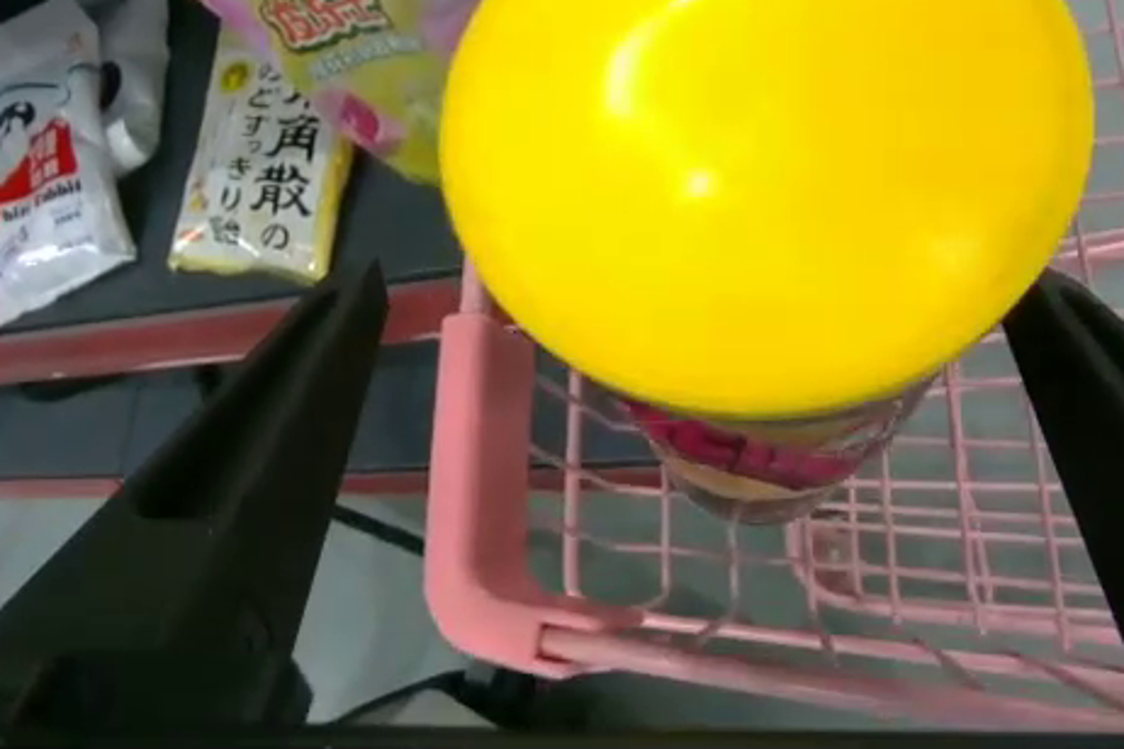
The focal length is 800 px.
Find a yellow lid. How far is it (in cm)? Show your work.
Pixel: (767, 120)
Edge pixels: (441, 147), (1088, 147)
Apparent span = 1088 − 441 = 647 px
Real span ≈ 6.6 cm
Distance from the camera = focal length × real span / apparent span = 800 × 6.6 / 647 = 8.2 cm
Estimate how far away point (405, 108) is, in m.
0.42
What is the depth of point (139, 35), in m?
0.60
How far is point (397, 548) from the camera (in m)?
0.99
